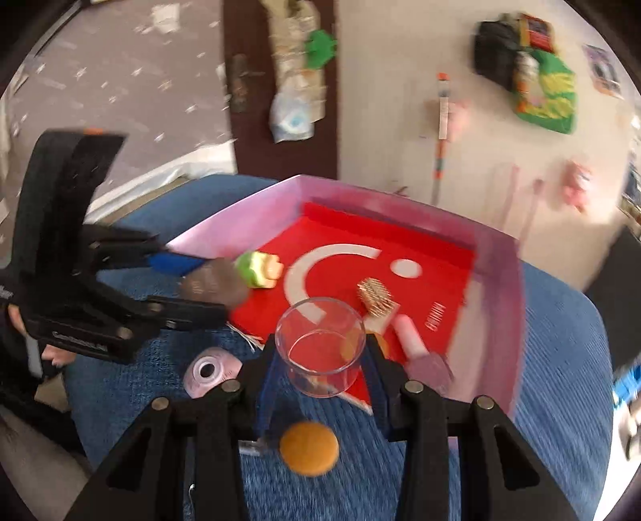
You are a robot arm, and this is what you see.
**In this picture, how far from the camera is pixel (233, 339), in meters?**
0.215 metres or so.

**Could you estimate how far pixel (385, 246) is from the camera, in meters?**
I'd say 0.309 metres.

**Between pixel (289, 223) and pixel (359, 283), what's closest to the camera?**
Pixel (359, 283) is nearer.

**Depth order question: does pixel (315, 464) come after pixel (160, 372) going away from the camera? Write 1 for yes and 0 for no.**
0

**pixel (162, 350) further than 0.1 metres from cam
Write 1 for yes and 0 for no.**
1

